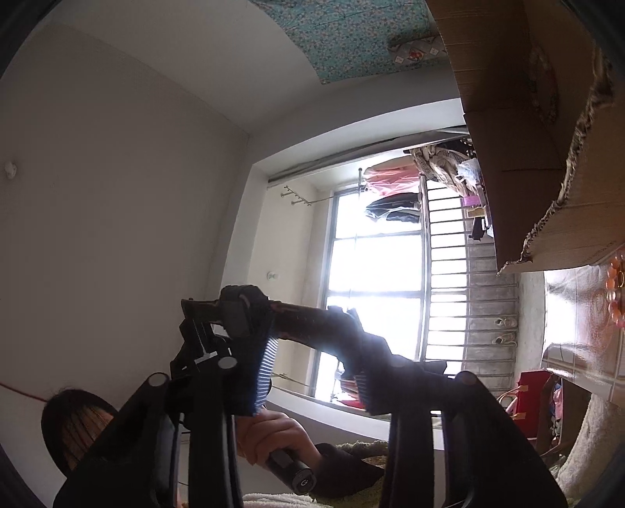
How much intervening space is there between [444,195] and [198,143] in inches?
108.94

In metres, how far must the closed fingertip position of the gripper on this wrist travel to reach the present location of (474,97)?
0.32

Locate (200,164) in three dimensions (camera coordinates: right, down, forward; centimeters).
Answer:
(-111.3, -95.4, 212.2)

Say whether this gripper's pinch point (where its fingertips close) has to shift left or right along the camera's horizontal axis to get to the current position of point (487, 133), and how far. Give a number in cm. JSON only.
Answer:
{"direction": "right", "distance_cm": 20.2}

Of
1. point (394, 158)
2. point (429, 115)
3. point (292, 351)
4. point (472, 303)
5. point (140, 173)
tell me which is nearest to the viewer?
point (429, 115)

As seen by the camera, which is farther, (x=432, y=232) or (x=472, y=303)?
(x=432, y=232)

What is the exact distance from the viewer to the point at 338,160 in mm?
2011

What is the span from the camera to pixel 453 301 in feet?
7.01

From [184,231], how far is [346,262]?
78.82 inches

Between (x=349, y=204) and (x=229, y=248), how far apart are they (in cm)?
180.6

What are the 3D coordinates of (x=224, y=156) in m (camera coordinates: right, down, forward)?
(-0.941, -1.115, 2.342)

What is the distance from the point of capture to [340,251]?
3.20 m

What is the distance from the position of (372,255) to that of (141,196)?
2.61m

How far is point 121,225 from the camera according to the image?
1.54 m

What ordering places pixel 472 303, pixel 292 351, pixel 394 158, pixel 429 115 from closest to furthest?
1. pixel 429 115
2. pixel 472 303
3. pixel 394 158
4. pixel 292 351

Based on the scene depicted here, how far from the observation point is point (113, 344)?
4.592ft

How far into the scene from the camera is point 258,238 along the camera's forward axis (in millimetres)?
2664

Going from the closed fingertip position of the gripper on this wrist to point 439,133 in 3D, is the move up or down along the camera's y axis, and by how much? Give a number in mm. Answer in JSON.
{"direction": "up", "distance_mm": 1028}

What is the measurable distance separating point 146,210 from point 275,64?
1.76 meters

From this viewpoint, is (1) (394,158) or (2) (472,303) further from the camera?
(1) (394,158)

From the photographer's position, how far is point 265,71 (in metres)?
1.74

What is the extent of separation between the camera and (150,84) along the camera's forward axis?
5.074 feet

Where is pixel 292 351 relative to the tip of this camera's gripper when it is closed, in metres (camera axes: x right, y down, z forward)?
(-0.238, 1.177, 2.834)

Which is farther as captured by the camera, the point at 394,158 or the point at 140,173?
the point at 394,158

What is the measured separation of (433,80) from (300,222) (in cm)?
239.0

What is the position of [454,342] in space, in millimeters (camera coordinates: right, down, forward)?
(1466, 854, 2026)

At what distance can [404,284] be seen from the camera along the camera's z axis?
259.5 centimetres
